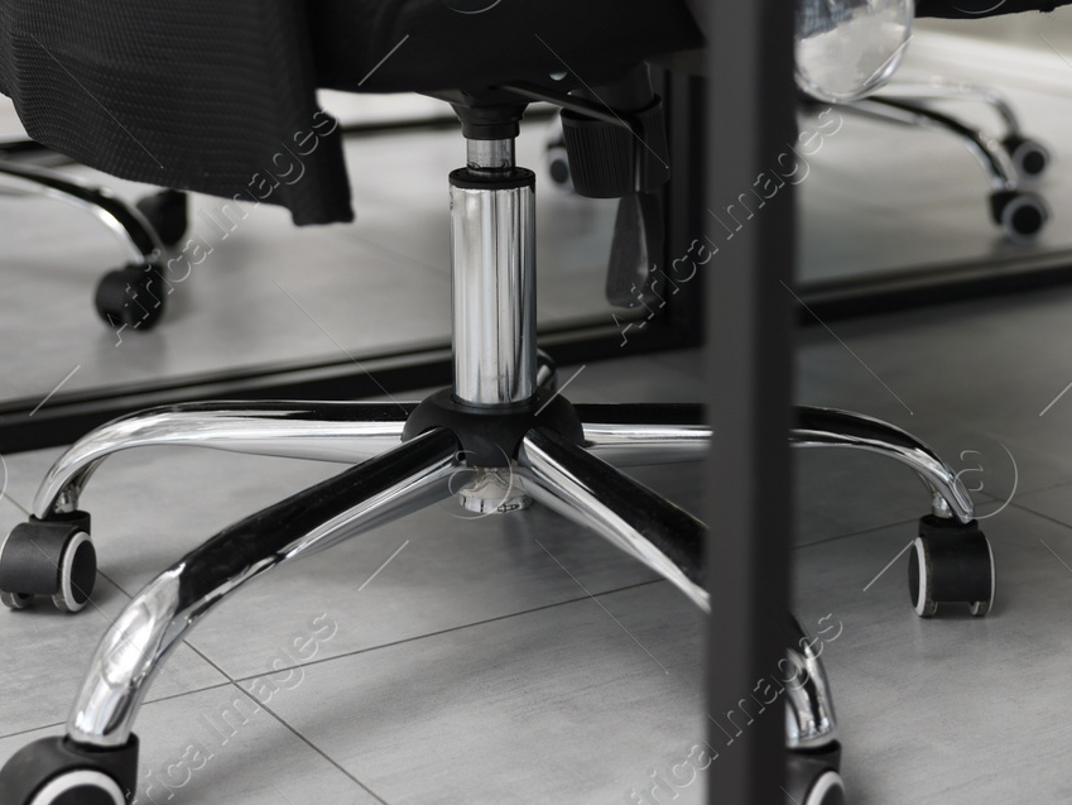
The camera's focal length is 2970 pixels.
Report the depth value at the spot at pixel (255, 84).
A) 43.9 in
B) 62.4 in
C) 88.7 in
B)
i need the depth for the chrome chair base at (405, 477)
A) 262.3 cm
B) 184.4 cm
B)
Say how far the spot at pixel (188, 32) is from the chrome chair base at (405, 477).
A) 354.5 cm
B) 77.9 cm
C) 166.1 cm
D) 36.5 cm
D)
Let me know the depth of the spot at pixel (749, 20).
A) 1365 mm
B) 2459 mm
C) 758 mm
A)
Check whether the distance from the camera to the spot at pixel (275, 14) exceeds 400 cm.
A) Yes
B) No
B)
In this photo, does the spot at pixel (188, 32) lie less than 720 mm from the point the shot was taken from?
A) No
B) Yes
A)
